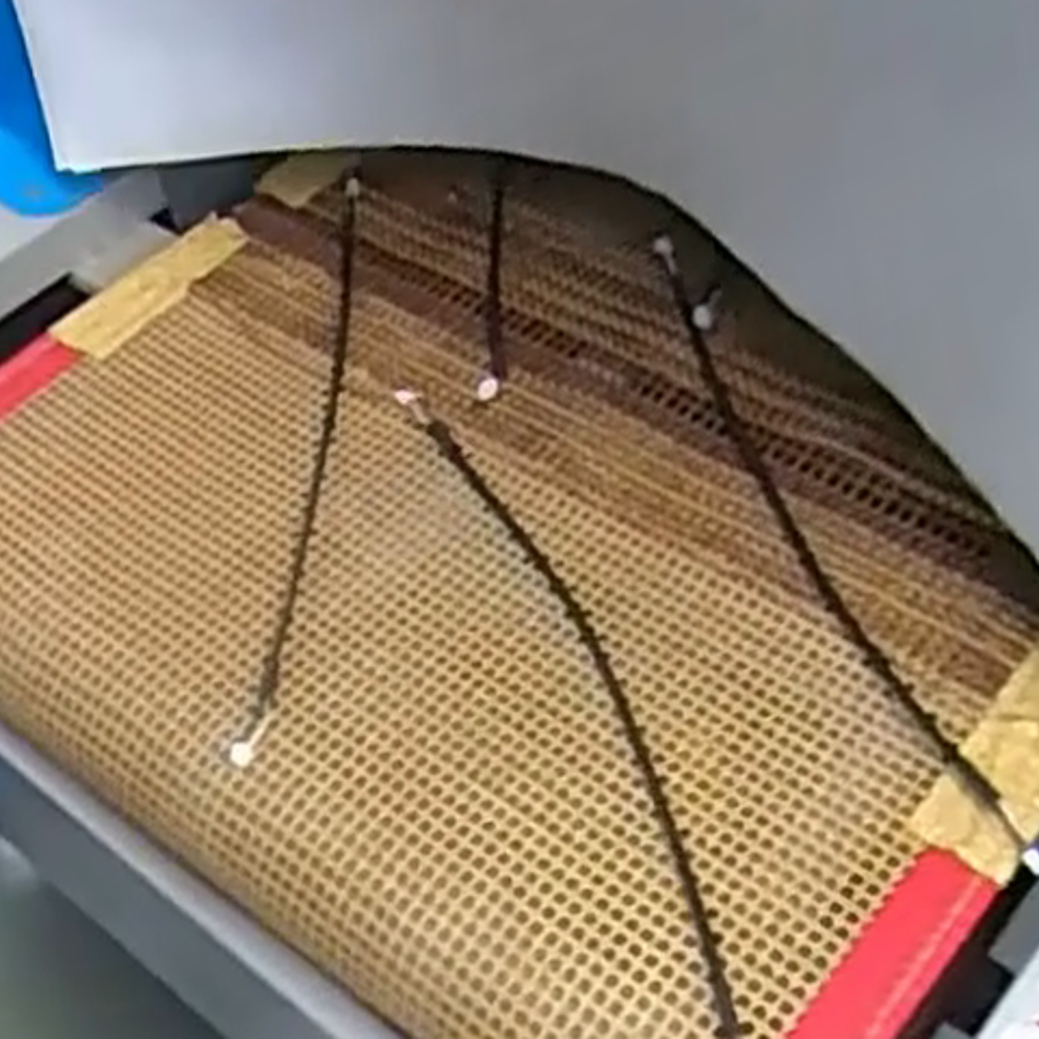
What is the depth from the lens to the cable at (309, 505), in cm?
55.5
